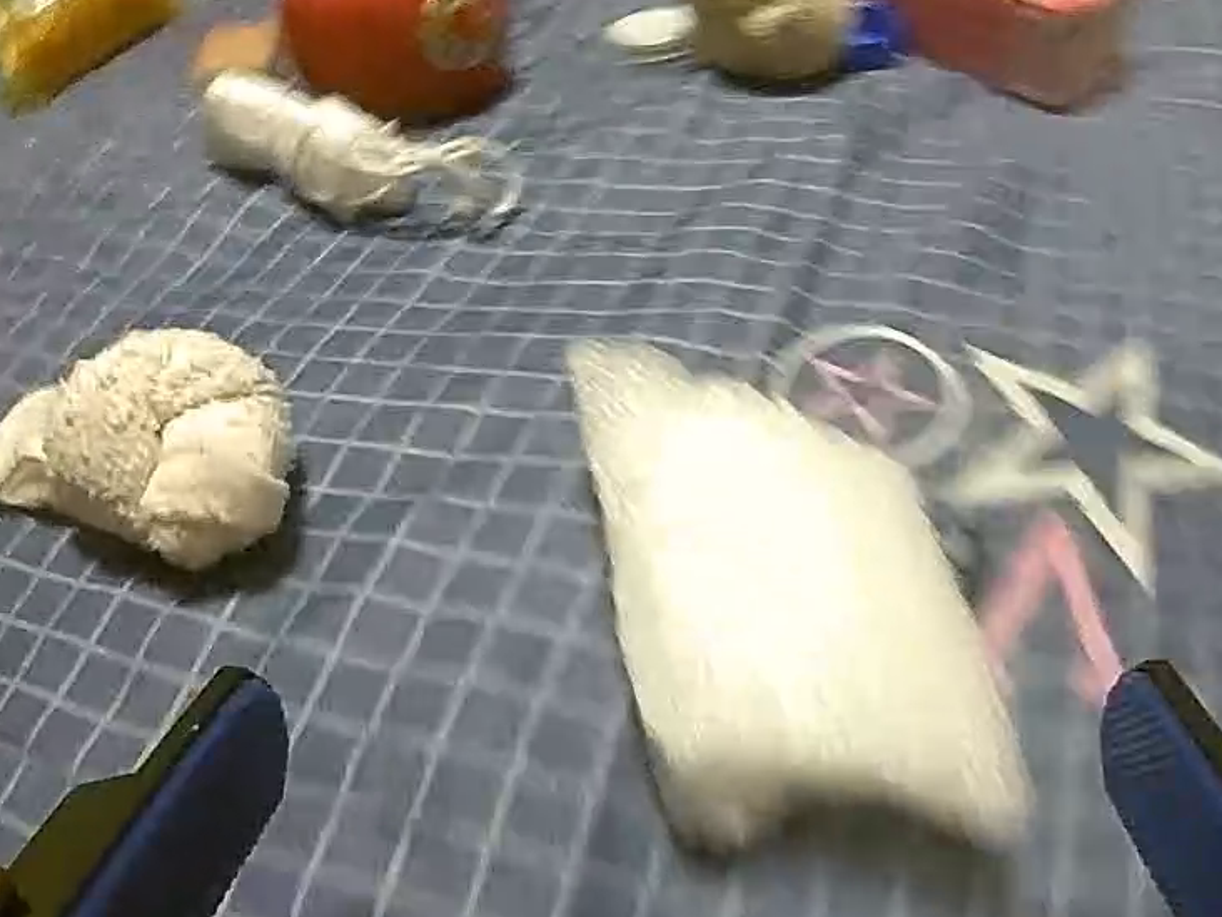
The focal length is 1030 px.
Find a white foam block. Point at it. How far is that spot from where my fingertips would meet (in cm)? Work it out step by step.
Where the fingertips would meet: at (694, 670), depth ≈ 12.9 cm
White foam block: at (793, 605), depth ≈ 14.8 cm
Forward = object depth − fingertip depth = 14.8 − 12.9 = 1.9 cm
Right of the fingertips ≈ 1.5 cm
Down from the fingertips ≈ -0.4 cm
Distance = √(forward² + right² + down²) = √(1.9² + 1.5² + (-0.4)²) = 2.5 cm
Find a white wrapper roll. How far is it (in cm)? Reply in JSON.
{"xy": [328, 144], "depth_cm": 28.0}
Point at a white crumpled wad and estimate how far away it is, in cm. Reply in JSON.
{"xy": [152, 446], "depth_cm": 17.5}
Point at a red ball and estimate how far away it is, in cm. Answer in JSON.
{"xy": [396, 22], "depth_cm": 30.2}
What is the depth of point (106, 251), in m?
0.282
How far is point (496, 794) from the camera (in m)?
0.156
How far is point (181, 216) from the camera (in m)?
0.292
